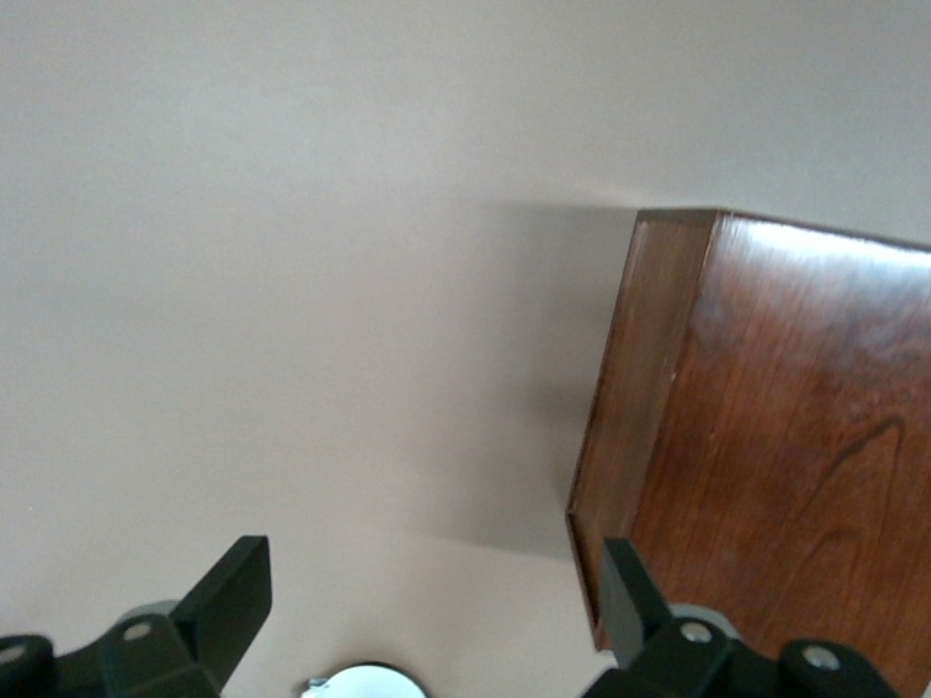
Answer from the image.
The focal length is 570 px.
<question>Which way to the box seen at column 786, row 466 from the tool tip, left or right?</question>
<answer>right</answer>
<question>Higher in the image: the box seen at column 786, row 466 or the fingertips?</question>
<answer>the box seen at column 786, row 466</answer>
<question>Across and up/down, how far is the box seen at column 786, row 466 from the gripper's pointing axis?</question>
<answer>23.3cm right and 3.6cm down</answer>
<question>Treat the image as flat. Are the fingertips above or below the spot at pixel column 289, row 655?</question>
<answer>above</answer>
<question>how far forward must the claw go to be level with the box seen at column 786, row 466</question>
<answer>~22.9cm</answer>
